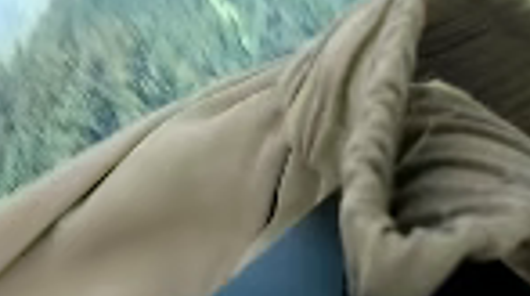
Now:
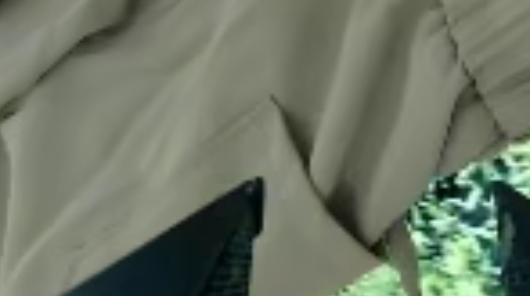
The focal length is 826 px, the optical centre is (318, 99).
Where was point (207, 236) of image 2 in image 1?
on the gripper
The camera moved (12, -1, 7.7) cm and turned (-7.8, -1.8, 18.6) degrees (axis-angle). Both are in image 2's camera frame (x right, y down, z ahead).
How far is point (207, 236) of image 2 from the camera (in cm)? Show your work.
Same point in image 1: it moves with the camera, so can't triangulate
Depth ≈ 14.1 cm
